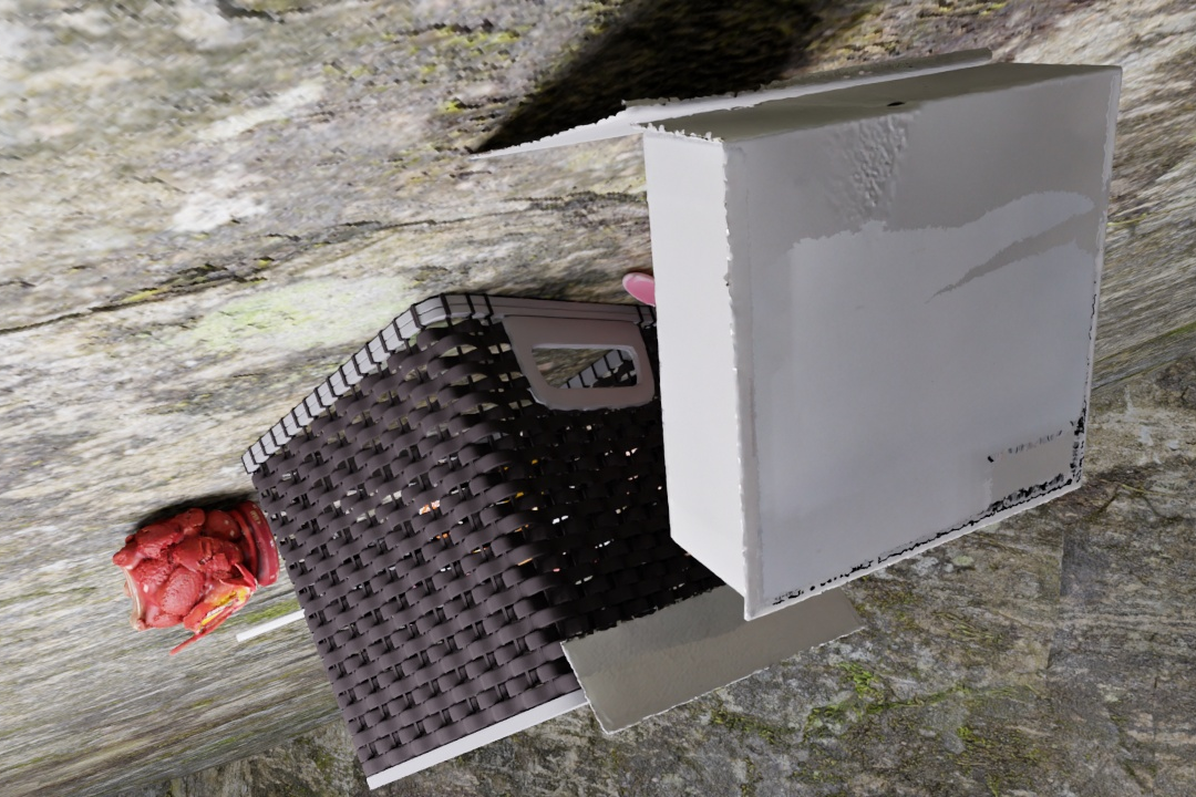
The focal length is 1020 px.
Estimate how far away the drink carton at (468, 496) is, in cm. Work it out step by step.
Endpoints: (412, 501), (540, 501)
True size ≈ 12.8 cm
Apparent size = 540 − 412 = 128 px
Distance from the camera = focal length × true size / apparent size = 1020 × 12.8 / 128 = 102.0 cm
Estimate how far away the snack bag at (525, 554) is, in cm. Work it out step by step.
Endpoints: (466, 550), (604, 558)
True size ≈ 16.7 cm
Apparent size = √((604 − 466)² + (558 − 550)²) = 138 px
Distance from the camera = focal length × true size / apparent size = 1020 × 16.7 / 138 = 123.4 cm
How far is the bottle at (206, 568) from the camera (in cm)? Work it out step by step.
Endpoints: (130, 618), (279, 558)
True size ≈ 12.2 cm
Apparent size = √((279 − 130)² + (618 − 558)²) = 161 px
Distance from the camera = focal length × true size / apparent size = 1020 × 12.2 / 161 = 77.3 cm
